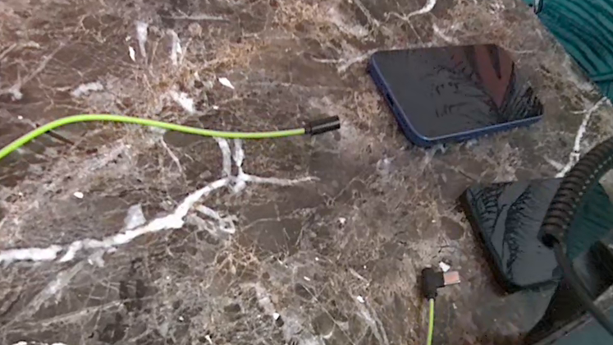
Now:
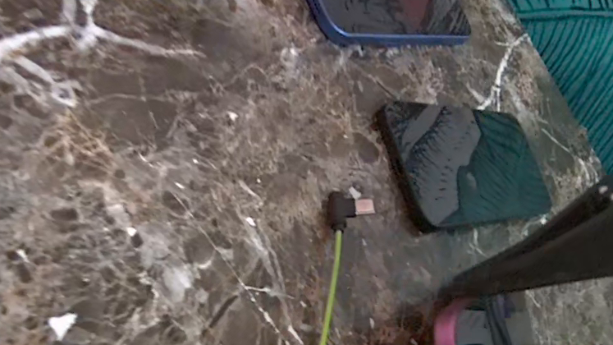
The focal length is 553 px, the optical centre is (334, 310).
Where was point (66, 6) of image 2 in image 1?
[225, 164]
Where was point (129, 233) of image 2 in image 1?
[274, 317]
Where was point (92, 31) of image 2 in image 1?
[242, 178]
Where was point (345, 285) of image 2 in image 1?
[440, 342]
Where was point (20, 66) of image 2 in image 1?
[199, 212]
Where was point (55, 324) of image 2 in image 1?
out of view
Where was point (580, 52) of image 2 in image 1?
out of view
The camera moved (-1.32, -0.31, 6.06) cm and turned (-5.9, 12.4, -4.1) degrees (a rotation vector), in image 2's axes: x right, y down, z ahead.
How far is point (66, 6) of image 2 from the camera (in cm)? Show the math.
In image 1: (225, 164)
Lens distortion: small, but non-square pixels can throw off triangulation
Depth ≈ 19.6 cm
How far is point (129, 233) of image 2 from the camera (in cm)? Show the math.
In image 1: (274, 317)
Lens distortion: small
Corrected for the turn = (274, 317) rotated by (5.9, -12.4, 4.1) degrees = (149, 250)
Shift in x = 149 - 129 = 20 px
Pixels from centre = 149 - 334 = -185 px
Depth = (focal length · move right - pixels from centre · move ahead) / shift = (553 · (-1.32) - (-185) · 6.06) / 20 = (-729.96 - (-1121.1)) / 20 = 391.14 / 20 = 19.6 cm
